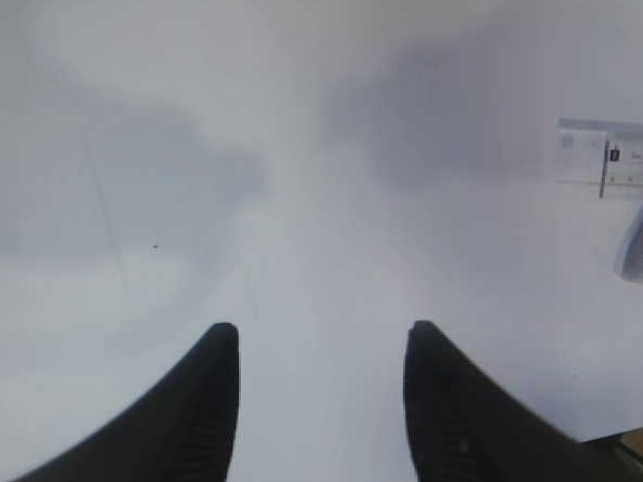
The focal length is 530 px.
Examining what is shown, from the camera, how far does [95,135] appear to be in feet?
0.692

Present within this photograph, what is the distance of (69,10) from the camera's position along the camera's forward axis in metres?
0.203

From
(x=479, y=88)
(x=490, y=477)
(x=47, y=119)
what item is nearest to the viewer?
(x=490, y=477)

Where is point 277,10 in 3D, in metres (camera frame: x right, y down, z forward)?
(-0.018, -0.094, 0.214)

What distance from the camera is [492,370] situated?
24.8 centimetres

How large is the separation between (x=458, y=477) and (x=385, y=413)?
164mm

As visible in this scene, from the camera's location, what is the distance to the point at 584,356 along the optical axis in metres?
0.253

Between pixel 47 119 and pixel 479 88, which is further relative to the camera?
pixel 479 88

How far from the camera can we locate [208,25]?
211mm

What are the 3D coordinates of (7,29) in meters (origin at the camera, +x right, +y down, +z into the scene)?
(-0.121, -0.081, 0.201)

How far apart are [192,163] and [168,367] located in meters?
0.087

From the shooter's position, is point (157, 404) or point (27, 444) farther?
point (27, 444)

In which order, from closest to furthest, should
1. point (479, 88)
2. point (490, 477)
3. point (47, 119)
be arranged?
point (490, 477)
point (47, 119)
point (479, 88)

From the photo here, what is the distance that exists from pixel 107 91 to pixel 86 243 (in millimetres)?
62

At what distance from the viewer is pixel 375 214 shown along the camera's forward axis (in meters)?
0.231

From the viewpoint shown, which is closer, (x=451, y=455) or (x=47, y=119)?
(x=451, y=455)

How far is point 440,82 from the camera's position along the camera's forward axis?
0.227 meters

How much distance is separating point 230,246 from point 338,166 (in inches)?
2.26

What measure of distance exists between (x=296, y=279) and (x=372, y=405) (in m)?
0.067

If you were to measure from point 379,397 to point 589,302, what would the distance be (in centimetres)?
10.6

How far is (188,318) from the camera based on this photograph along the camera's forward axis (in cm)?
22.7

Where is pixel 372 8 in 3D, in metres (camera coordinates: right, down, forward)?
(0.021, -0.097, 0.219)

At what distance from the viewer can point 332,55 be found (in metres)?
0.219
